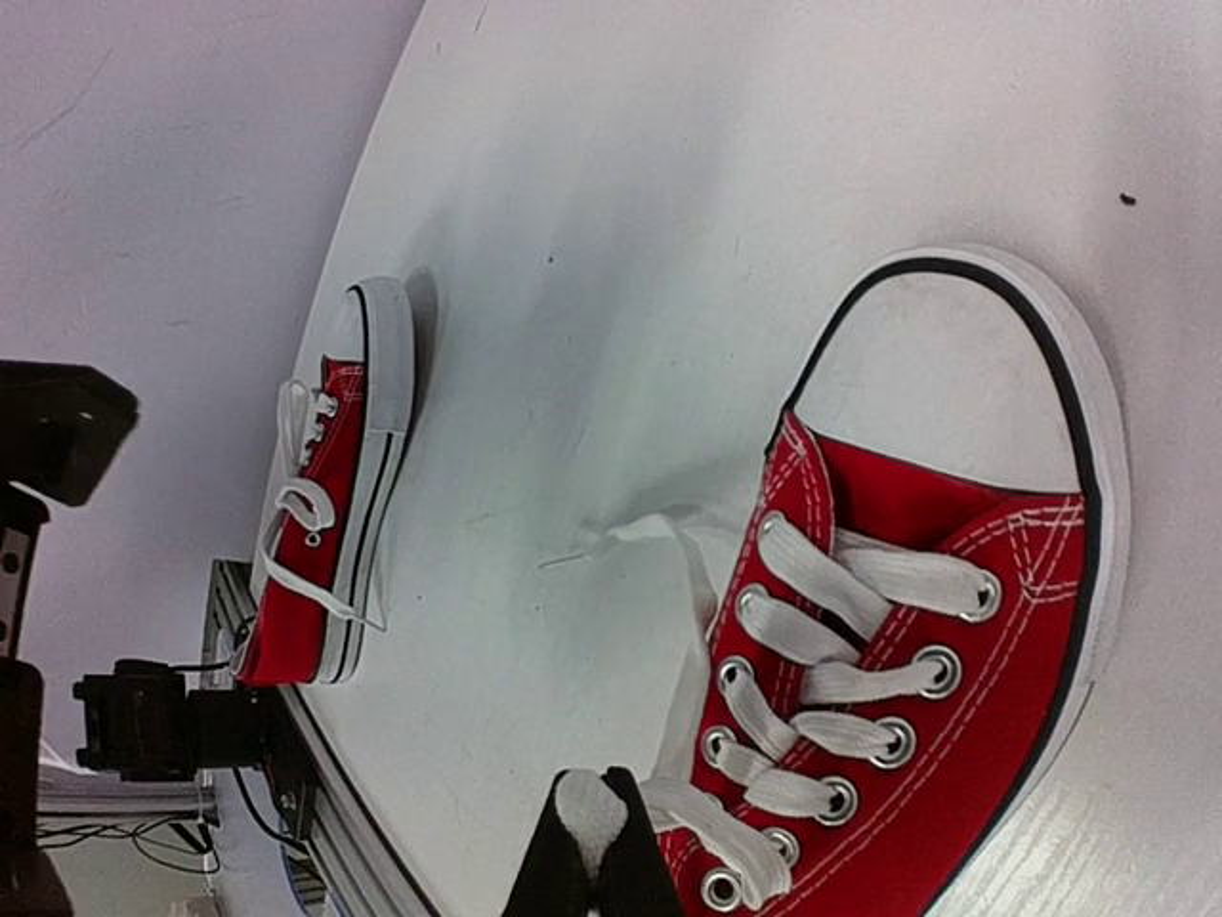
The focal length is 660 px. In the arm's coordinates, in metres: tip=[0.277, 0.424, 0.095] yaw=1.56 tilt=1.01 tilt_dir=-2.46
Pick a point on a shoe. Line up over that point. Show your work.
Shoe: pixel (346, 419)
Where the gripper would land: (766, 743)
Error right in the picture ≈ -0.242 m
Error up in the picture ≈ 0.128 m
Picture right, in the arm's axes = (cos(yaw), sin(yaw)) = (cos(1.56), sin(1.56)) = (0.011, 1.000)
Picture up, in the arm's axes = (-sin(yaw), cos(yaw)) = (-1.000, 0.011)
Move = error right * picture right + error up * picture up = -0.242 * (0.011, 1.000) + 0.128 * (-1.000, 0.011) = (-0.131, -0.241) m
Target = tip + move = (0.277, 0.424) + (-0.131, -0.241) = (0.146, 0.183) m
Length of the move = sqrt((-0.131)^2 + (-0.241)^2) = 0.274 m
Lined up already (within 0.02 m)? 0.274 >= 0.02, so no
